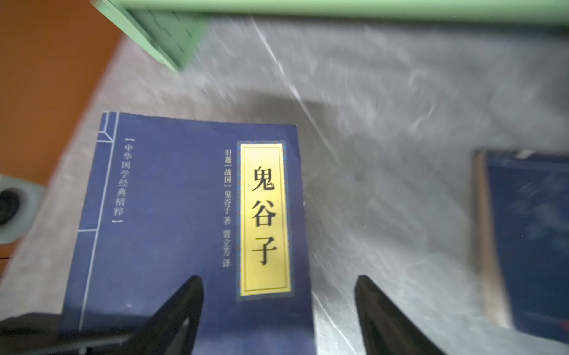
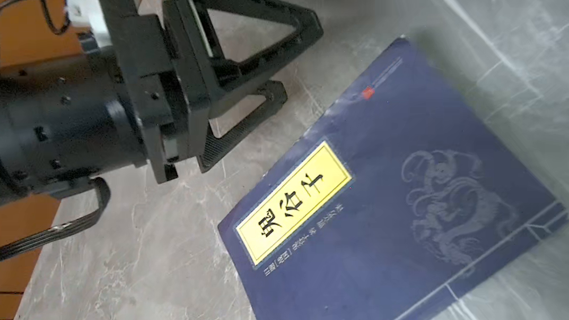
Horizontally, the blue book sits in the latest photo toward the right.
